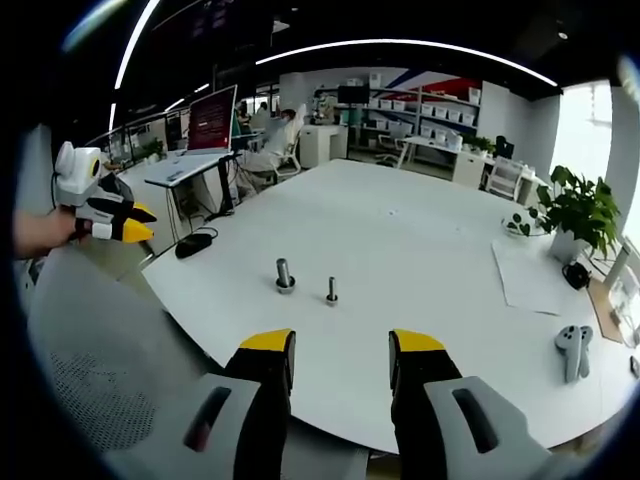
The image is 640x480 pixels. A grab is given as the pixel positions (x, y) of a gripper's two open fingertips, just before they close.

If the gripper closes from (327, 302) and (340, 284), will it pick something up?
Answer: Yes

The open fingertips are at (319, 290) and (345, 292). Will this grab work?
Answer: Yes

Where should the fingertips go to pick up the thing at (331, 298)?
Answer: [[317, 290], [346, 293]]

